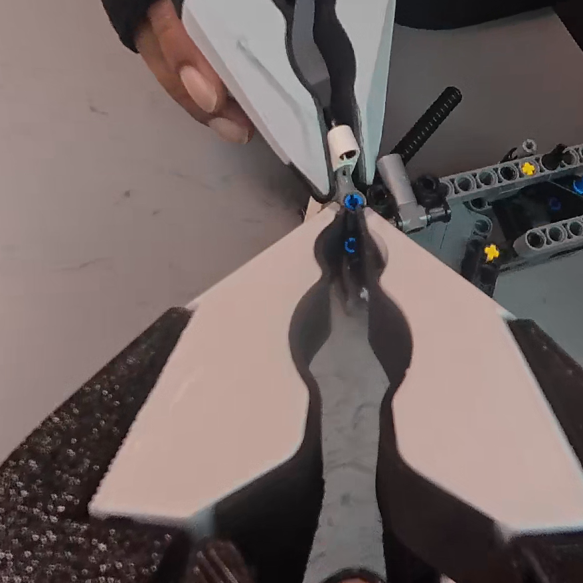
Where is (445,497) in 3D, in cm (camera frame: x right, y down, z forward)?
(2.0, 2.6, 6.6)

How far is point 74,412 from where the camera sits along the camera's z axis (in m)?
0.082

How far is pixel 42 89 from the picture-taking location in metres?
0.231

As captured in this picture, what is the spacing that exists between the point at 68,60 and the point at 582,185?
0.216 meters

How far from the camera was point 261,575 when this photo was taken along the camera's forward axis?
0.161m

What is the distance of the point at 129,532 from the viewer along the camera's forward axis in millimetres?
67

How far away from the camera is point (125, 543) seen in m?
0.065

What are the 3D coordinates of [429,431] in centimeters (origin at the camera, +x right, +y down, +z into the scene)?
(2.0, 1.9, 7.4)

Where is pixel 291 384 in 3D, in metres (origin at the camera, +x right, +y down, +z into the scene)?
(0.001, 0.014, 0.083)

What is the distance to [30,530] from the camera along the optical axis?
6.7cm

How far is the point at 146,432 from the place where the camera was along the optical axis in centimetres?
7.8

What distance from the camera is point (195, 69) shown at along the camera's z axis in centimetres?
17.5

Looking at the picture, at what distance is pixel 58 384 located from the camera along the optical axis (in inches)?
7.05
